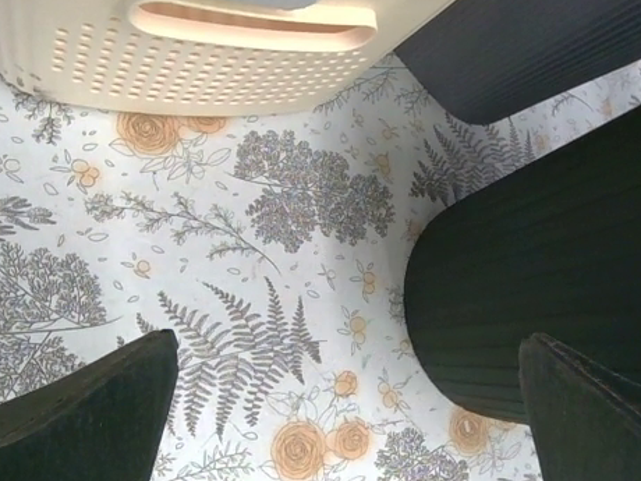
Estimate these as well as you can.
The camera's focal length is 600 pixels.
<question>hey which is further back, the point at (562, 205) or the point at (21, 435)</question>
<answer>the point at (562, 205)</answer>
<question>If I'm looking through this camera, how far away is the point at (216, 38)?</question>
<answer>285 mm</answer>
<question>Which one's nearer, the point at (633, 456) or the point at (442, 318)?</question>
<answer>the point at (633, 456)</answer>
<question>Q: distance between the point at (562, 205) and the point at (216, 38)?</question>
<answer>195 mm</answer>
